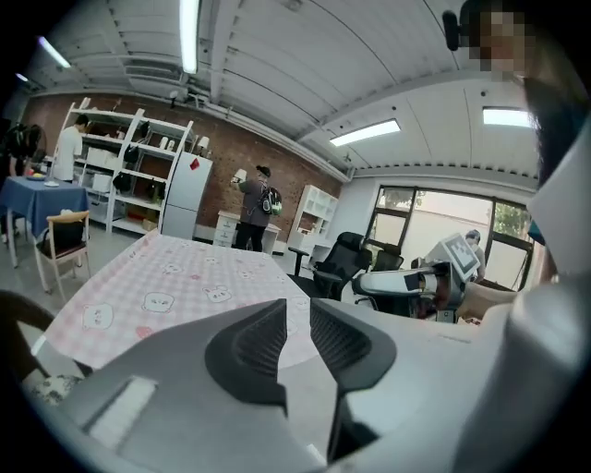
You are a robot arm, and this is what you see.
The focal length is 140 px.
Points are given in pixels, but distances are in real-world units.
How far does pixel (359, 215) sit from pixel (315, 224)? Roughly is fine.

Approx. 119 centimeters

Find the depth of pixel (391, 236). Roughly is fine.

Approx. 289 centimeters

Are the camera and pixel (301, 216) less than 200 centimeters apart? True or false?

False

